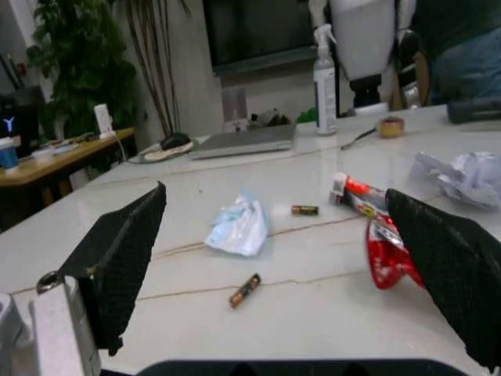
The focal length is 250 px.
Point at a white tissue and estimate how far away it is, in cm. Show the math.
Pixel: (239, 227)
Edge pixels: (229, 252), (255, 200)
Apparent size = sqrt((255 - 229)^2 + (252 - 200)^2) = 58 px
Physical size: about 9.0 cm
Depth = focal length * physical size / apparent size = 250 * 9.0 / 58 = 38.8 cm
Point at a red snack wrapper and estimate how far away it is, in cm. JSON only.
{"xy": [383, 254], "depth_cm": 23.6}
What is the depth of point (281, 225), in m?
0.387
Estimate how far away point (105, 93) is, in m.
2.416
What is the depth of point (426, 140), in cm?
55.3
